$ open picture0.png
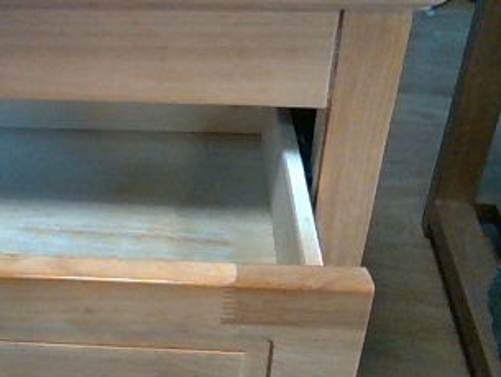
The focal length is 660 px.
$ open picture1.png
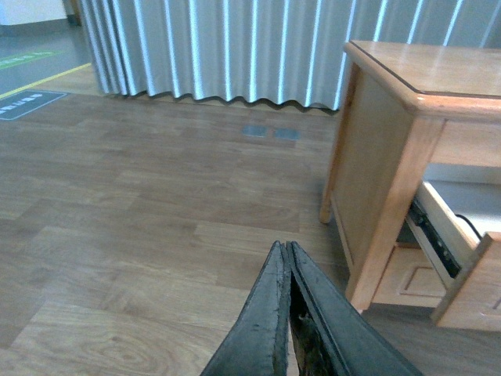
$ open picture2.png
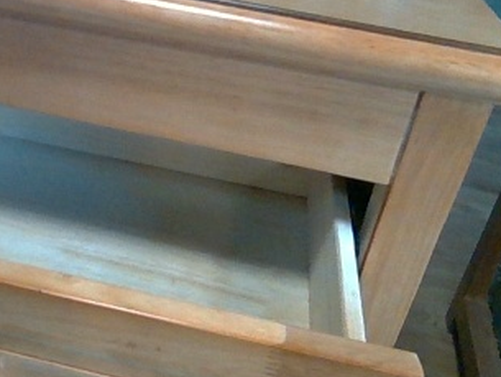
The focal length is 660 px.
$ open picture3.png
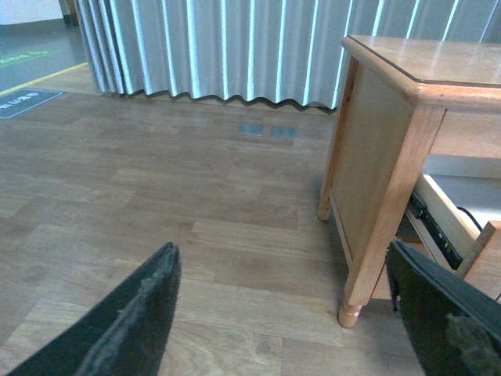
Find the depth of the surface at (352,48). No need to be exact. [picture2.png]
That's 35 centimeters.
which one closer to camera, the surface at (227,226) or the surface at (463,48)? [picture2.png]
Looks like the surface at (463,48).
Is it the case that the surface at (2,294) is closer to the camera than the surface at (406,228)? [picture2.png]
yes
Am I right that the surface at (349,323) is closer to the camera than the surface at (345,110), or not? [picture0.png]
yes
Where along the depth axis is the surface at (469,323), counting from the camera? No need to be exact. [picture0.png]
It's about 76 centimeters away.
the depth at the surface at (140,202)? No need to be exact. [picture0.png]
I'd estimate 48 centimeters.
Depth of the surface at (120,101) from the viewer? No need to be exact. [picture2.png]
It's about 38 centimeters away.
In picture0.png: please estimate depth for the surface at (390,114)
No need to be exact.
40 centimeters, roughly.
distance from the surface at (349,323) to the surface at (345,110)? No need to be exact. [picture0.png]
Looks like 14 centimeters.
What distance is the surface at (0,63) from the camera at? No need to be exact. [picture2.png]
The depth is 37 centimeters.
